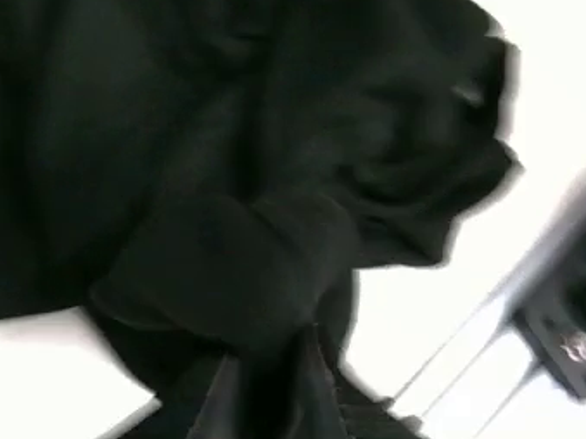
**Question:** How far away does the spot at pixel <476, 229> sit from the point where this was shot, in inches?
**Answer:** Roughly 12.9 in from the viewpoint.

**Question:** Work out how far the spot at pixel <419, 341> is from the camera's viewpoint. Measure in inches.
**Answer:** Depth: 12.4 in.

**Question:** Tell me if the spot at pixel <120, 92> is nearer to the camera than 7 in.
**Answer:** no

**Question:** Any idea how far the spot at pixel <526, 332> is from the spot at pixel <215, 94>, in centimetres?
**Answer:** Around 19.4 cm, point to point.

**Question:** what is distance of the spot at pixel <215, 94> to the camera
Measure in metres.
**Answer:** About 0.250 m.

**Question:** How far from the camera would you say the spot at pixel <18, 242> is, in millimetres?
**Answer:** Somewhere near 234 mm.

